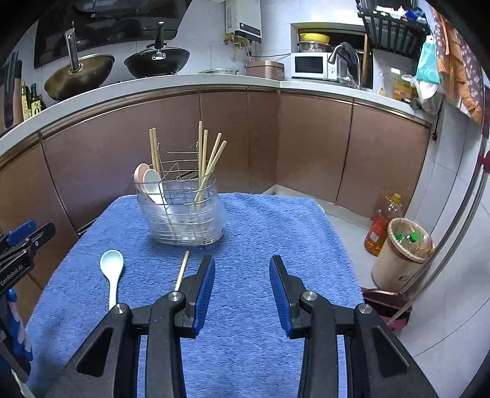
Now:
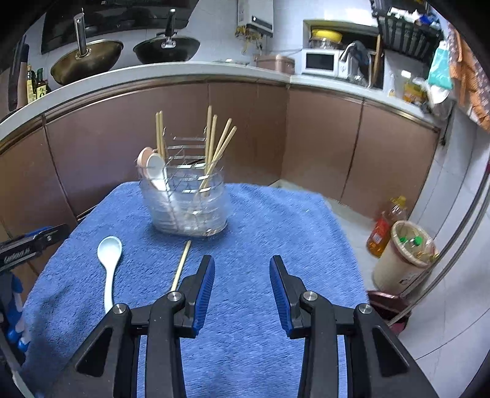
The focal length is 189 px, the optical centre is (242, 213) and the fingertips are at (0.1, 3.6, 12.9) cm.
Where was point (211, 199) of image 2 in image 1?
[206, 210]
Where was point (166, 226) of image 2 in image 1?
[165, 237]
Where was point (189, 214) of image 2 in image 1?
[186, 225]
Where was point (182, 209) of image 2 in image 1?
[179, 221]
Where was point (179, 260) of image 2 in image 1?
[178, 270]
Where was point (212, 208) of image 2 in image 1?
[208, 219]
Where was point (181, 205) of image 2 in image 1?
[178, 217]
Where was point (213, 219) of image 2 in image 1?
[210, 228]
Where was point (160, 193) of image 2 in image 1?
[158, 206]
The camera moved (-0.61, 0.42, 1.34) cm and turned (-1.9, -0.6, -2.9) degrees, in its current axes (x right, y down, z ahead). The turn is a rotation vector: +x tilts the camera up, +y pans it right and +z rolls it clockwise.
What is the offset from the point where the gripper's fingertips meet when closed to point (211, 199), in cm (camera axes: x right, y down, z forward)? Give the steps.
Same point in image 1: (206, 210)
Lens distortion: small
Without the rotation = (206, 210) rotated by (1.9, 0.6, 2.9) degrees = (208, 202)
Disparity in x = 208 - 211 = -3 px, too small to triangulate
Estimated depth: about 27.7 cm
Right of the camera = (x - centre x) * depth / focal length = (211 - 242) * 27.7 / 189 = -4.5 cm
Down from the camera = (y - centre y) * depth / focal length = (199 - 213) * 27.7 / 189 = -2.1 cm
From the fingertips = (right, down, depth) - fingertips = (-4.5, -2.1, 27.7) - (0.1, 3.6, 12.9) = (-4.6, -5.7, 14.8) cm
If I closed now, would that point be between the fingertips? no
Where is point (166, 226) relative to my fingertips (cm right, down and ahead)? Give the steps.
Same point in image 1: (165, 237)
Lens distortion: small
Without the rotation = (165, 237) rotated by (1.9, 0.6, 2.9) degrees = (167, 227)
Disparity in x = 167 - 166 = 1 px, too small to triangulate
Estimated depth: about 31.1 cm
Right of the camera: about -13.2 cm
Down from the camera: about 2.3 cm
From the fingertips = (right, down, depth) - fingertips = (-13.2, 2.3, 31.1) - (0.1, 3.6, 12.9) = (-13.3, -1.3, 18.2) cm
If I closed now, would that point be between the fingertips? no
